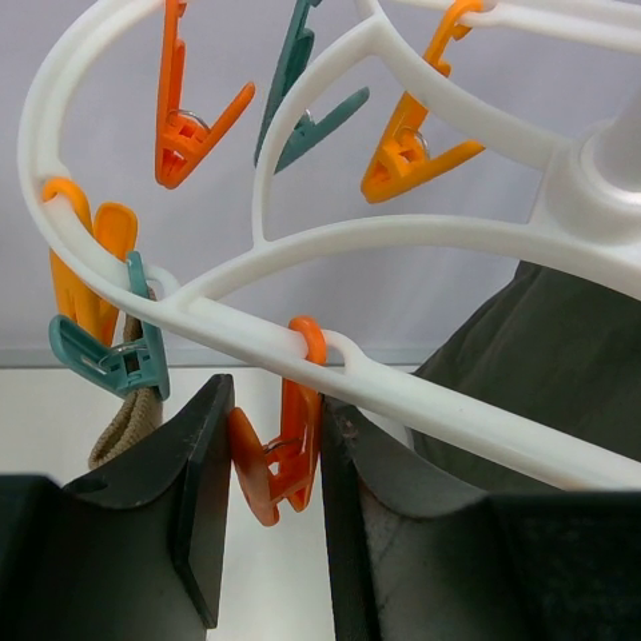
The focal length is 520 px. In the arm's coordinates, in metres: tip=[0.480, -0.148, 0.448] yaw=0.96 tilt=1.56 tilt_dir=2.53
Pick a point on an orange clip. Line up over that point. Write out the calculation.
Orange clip: at (282, 461)
Spot straight below the gripper: (271, 388)
Gap right in the picture ≈ 0.004 m
Gap up in the picture ≈ -0.019 m
Picture right, in the arm's axes = (cos(yaw), sin(yaw)) = (cos(0.96), sin(0.96)) = (0.574, 0.819)
Picture up, in the arm's axes = (-sin(yaw), cos(yaw)) = (-0.819, 0.574)
Move = gap right × picture right + gap up × picture up = 0.004 × (0.574, 0.819) + (-0.019) × (-0.819, 0.574) = (0.018, -0.008) m
Target = tip + move = (0.480, -0.148) + (0.018, -0.008) = (0.498, -0.156) m
Distance to move = √(0.018² + (-0.008)²) = 0.01970 m
Lined up before moving (within 0.02 m)? 0.01970 < 0.02, so yes
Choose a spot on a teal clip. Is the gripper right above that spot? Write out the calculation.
Teal clip: at (112, 367)
Spot straight below the gripper: (271, 388)
Gap right in the picture ≈ -0.046 m
Gap up in the picture ≈ 0.005 m
Picture right, in the arm's axes = (cos(yaw), sin(yaw)) = (cos(0.96), sin(0.96)) = (0.574, 0.819)
Picture up, in the arm's axes = (-sin(yaw), cos(yaw)) = (-0.819, 0.574)
Move = gap right × picture right + gap up × picture up = -0.046 × (0.574, 0.819) + 0.005 × (-0.819, 0.574) = (-0.030, -0.035) m
Target = tip + move = (0.480, -0.148) + (-0.030, -0.035) = (0.450, -0.183) m
Distance to move = √((-0.030)² + (-0.035)²) = 0.046 m
Lined up (within 0.02 m)? 0.046 ≥ 0.02, so no
